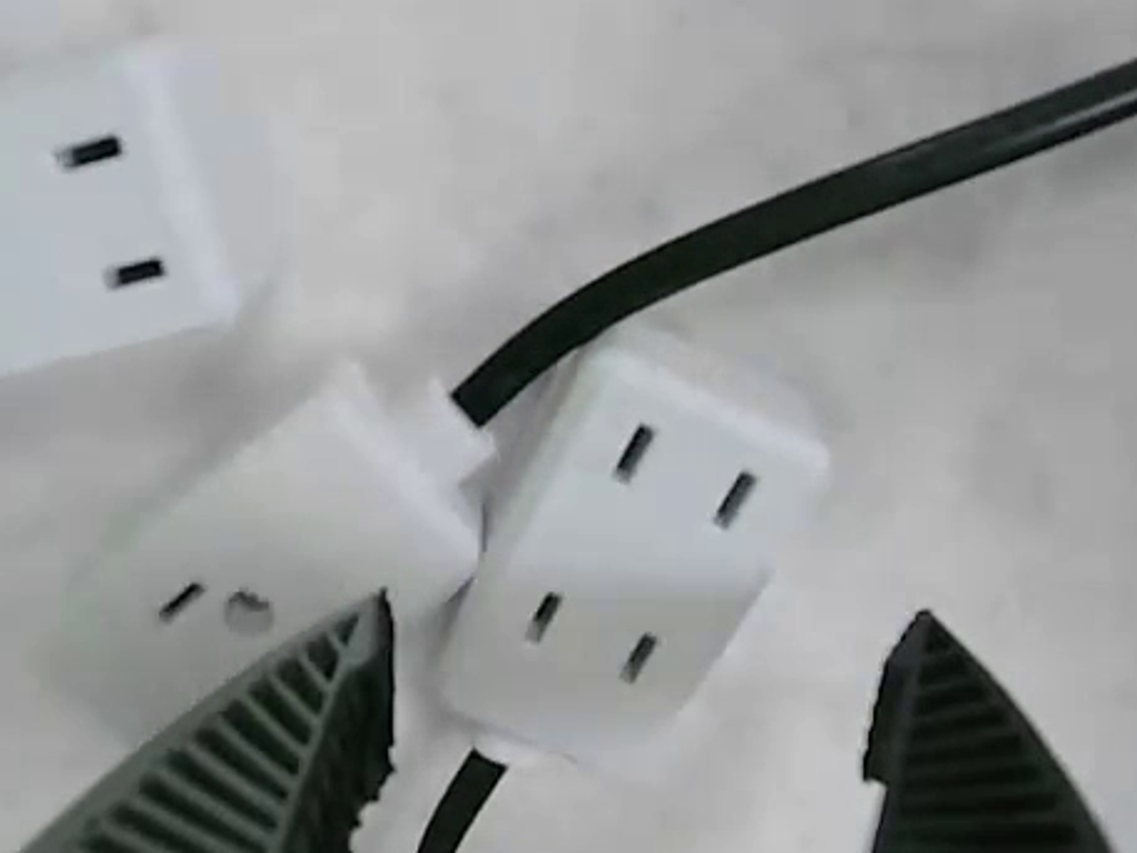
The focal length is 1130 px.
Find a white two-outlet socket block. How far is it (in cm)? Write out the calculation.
Location: (630, 545)
Opposite edges: (490, 501), (735, 629)
Size in the image = √((735 − 490)² + (629 − 501)²) = 276 px
Real size ≈ 3.1 cm
Depth = focal length × real size / size in the image = 1130 × 3.1 / 276 = 12.7 cm
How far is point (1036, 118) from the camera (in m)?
0.108
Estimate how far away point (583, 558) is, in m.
0.125
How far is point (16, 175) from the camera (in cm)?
11.1
